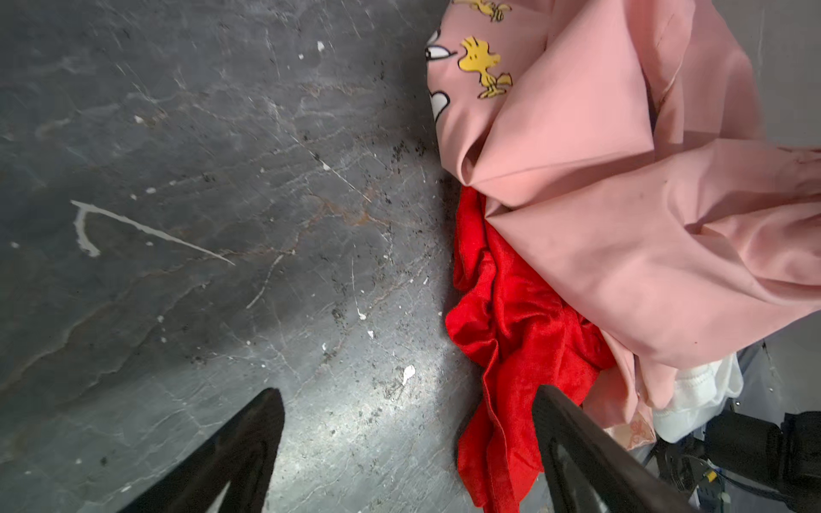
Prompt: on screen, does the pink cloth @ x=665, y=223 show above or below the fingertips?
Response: Above

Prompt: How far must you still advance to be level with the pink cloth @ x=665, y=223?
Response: About 3.2 in

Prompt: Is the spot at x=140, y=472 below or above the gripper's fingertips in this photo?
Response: Below

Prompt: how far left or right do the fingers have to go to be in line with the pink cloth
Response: Right 5.5 in

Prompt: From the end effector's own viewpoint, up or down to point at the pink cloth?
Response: Up

